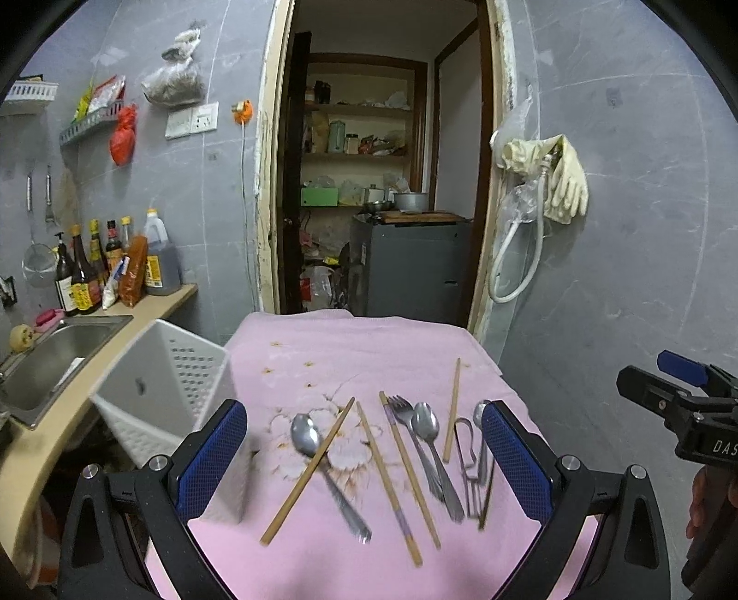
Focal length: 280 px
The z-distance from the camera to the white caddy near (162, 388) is 0.215 m.
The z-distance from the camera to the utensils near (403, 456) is 0.304 m.
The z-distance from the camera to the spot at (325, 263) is 1.969 m.
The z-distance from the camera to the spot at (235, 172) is 0.644 m.
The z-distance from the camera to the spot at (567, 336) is 0.650 m.
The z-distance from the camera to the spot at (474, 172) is 1.160 m.
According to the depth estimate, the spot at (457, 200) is 1.385 m from the camera.
